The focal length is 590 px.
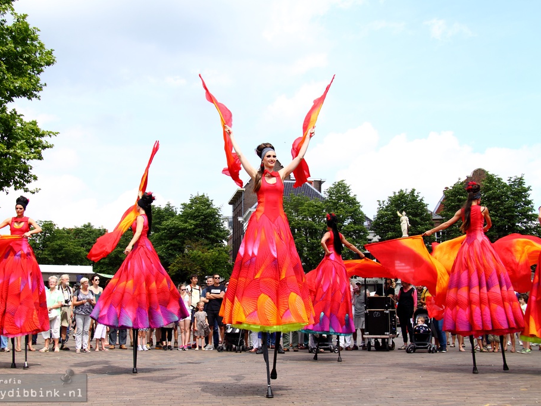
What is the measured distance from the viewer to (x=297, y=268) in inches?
289

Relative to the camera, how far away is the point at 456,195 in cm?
5466

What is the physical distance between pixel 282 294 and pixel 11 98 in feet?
66.4

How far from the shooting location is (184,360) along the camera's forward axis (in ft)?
43.7

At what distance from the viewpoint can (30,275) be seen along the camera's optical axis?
10.6 metres

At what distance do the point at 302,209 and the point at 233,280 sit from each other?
51914 millimetres

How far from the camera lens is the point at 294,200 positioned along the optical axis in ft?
202

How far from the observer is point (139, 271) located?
9799mm

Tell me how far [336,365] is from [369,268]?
2.66 meters

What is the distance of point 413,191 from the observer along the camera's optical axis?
198 ft

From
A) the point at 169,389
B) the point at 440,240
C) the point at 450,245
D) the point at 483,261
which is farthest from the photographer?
the point at 440,240

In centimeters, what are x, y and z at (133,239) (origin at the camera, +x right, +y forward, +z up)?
(-235, 1003, -61)

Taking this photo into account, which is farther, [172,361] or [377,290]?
[377,290]

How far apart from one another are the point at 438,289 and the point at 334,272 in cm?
229

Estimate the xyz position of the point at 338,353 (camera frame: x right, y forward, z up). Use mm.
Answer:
(1482, 12817, -3269)

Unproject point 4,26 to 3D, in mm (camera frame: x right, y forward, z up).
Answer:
(-10802, 23781, 7165)

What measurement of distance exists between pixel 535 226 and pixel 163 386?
47700 millimetres

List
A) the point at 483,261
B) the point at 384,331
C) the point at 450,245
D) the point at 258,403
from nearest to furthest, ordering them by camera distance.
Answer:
the point at 258,403 → the point at 483,261 → the point at 450,245 → the point at 384,331

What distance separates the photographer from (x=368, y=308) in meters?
17.6

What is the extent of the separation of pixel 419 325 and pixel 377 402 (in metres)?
10.9

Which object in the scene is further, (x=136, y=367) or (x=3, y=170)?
(x=3, y=170)

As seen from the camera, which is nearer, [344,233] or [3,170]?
[3,170]

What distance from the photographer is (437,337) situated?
16931 millimetres
